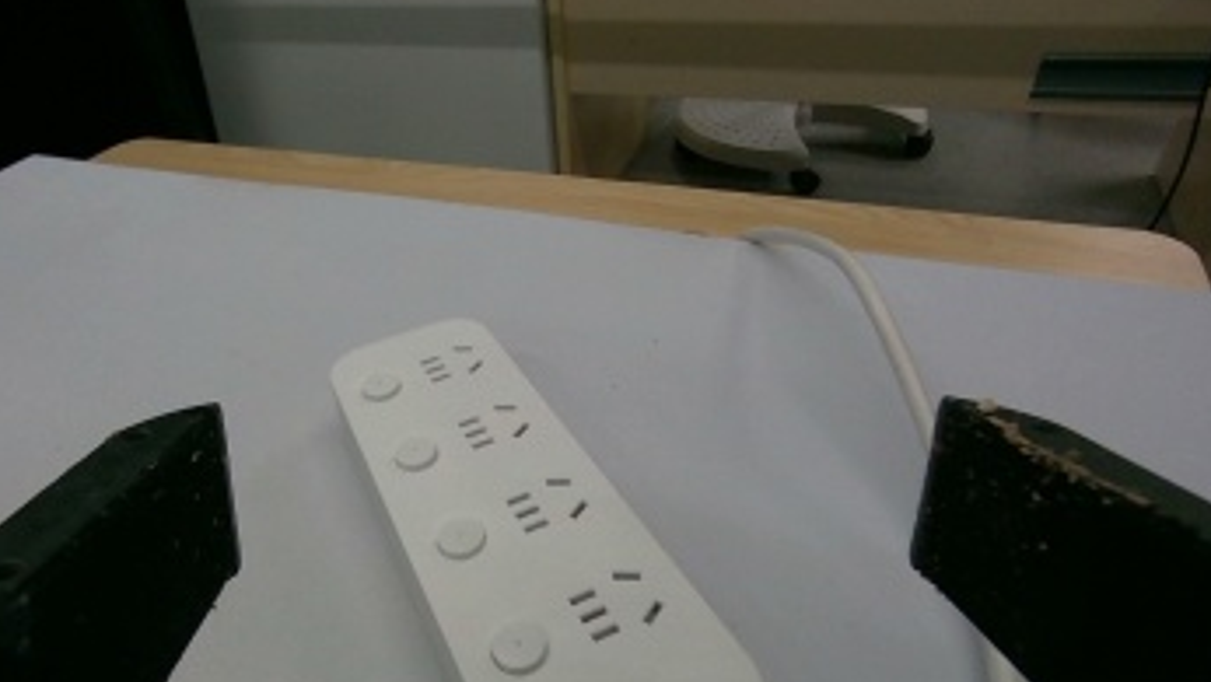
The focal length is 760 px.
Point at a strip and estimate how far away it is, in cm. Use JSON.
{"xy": [537, 554], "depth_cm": 22.0}
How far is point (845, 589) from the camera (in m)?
0.235
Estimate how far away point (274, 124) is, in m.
1.640
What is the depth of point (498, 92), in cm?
146.8
